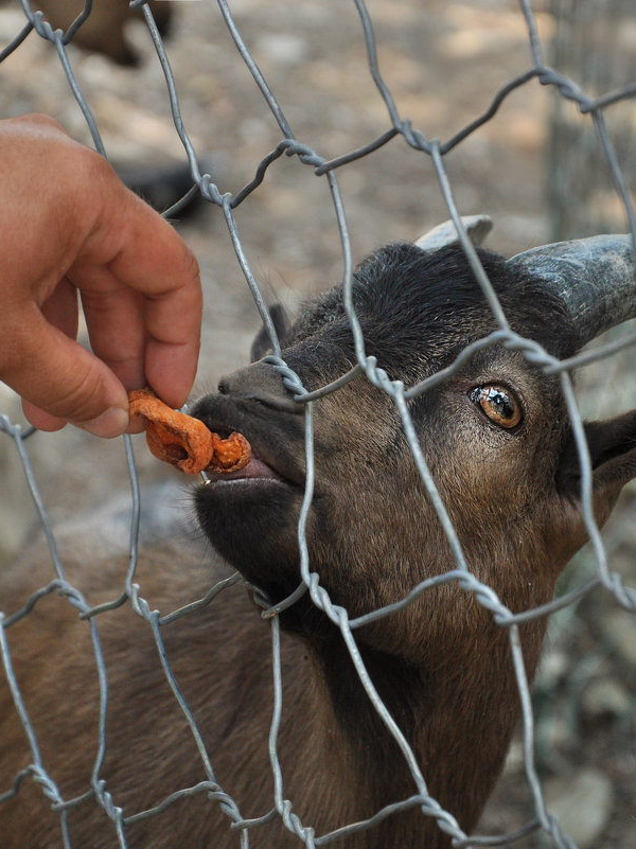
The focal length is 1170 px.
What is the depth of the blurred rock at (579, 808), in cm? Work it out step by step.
Edges: (584, 768), (584, 848)
Physical size: about 27.7 cm
Size in the image = 848 - 768 = 80 px
Distance = focal length * physical size / size in the image = 1170 * 27.7 / 80 = 405.1 cm
